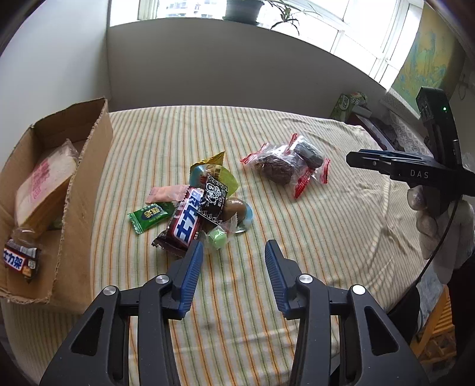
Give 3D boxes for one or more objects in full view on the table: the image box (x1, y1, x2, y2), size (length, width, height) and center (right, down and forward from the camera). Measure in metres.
pink candy wrapper: [145, 185, 188, 204]; [0.042, 0.018, 0.017]; [-0.071, 0.001, 0.172] m

